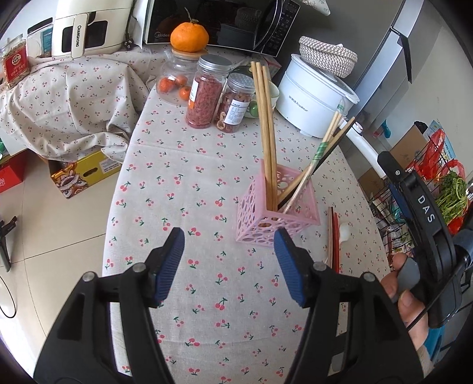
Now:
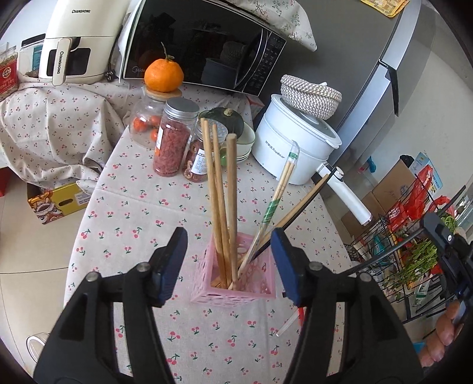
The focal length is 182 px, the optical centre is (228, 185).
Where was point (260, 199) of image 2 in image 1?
[288, 149]
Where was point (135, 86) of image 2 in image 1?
[156, 51]
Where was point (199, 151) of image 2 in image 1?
[233, 101]
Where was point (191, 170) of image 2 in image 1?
[224, 120]
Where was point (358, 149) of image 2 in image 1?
[372, 113]
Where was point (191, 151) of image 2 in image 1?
[224, 103]
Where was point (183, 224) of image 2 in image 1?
[221, 169]
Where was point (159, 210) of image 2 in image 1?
[197, 158]
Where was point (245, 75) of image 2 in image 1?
[263, 37]
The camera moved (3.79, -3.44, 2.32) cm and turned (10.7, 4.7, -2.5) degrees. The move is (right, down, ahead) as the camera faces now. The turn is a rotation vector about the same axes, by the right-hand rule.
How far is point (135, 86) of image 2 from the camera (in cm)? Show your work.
In image 1: (156, 51)
Lens distortion: too large to triangulate
Depth ≈ 38.8 cm
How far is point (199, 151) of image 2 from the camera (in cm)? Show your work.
In image 1: (233, 101)
Lens distortion: too large to triangulate
Depth ≈ 31.5 cm
